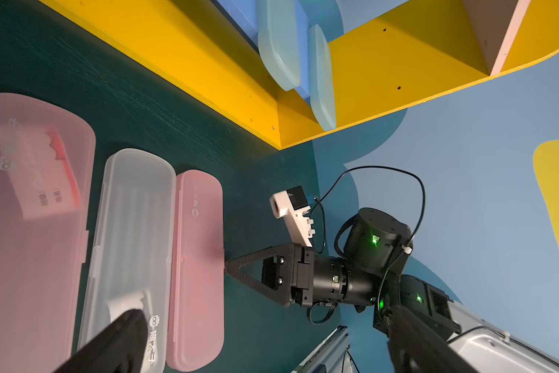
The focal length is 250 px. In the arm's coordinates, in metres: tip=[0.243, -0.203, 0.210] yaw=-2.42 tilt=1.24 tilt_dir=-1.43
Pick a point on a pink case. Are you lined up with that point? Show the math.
Pink case: pixel (0, 295)
Where the gripper would land if it went straight down: (59, 306)
Gap right in the picture: about -0.035 m
Gap up in the picture: about 0.007 m
Picture right, in the arm's axes = (cos(yaw), sin(yaw)) = (cos(-2.42), sin(-2.42)) = (-0.751, -0.661)
Picture up, in the arm's axes = (-sin(yaw), cos(yaw)) = (0.661, -0.751)
Move = gap right * picture right + gap up * picture up = -0.035 * (-0.751, -0.661) + 0.007 * (0.661, -0.751) = (0.031, 0.018) m
Goal = tip + move = (0.243, -0.203) + (0.031, 0.018) = (0.274, -0.185) m
Length of the move = sqrt(0.031^2 + 0.018^2) = 0.036 m
Lined up (within 0.02 m)? 0.036 >= 0.02, so no
